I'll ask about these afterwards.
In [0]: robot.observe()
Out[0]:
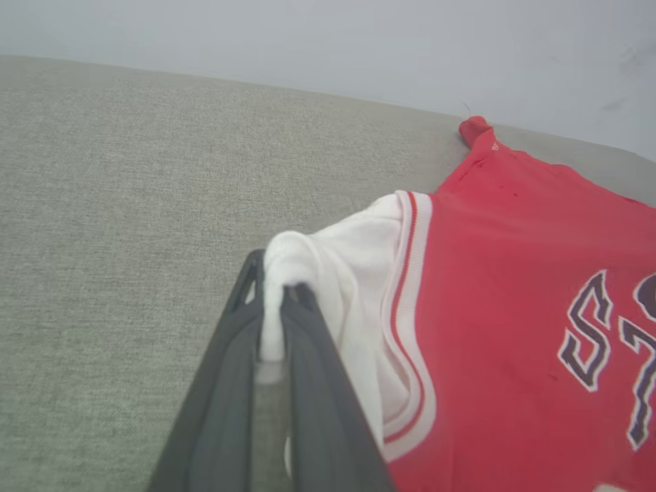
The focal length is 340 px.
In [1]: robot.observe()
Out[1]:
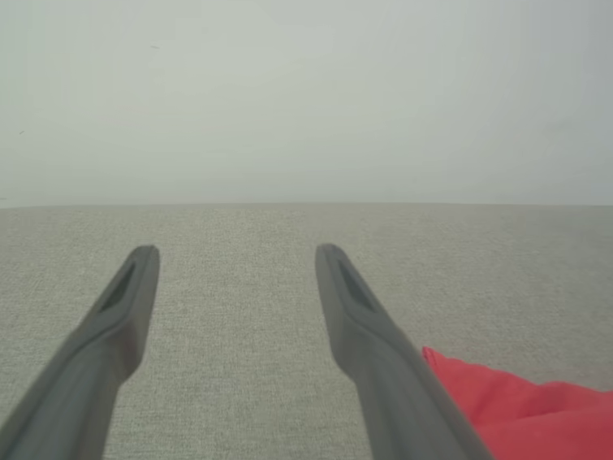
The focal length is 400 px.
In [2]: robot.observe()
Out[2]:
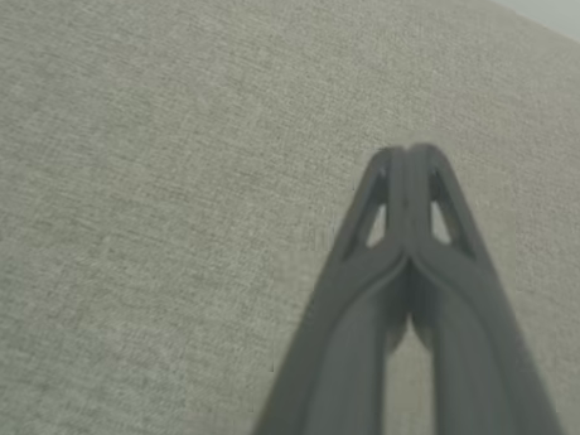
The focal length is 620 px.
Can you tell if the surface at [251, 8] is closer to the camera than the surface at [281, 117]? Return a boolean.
False
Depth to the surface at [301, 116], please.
About 274 millimetres
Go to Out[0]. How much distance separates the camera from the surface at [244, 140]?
About 258 millimetres
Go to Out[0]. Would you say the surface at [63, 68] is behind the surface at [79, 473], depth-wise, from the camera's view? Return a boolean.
True
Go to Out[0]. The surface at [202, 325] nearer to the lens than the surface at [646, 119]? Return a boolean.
True
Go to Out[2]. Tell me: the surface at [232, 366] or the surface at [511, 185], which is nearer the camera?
The surface at [232, 366]
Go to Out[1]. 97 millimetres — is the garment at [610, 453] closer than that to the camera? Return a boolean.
False
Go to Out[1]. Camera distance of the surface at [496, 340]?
About 300 millimetres
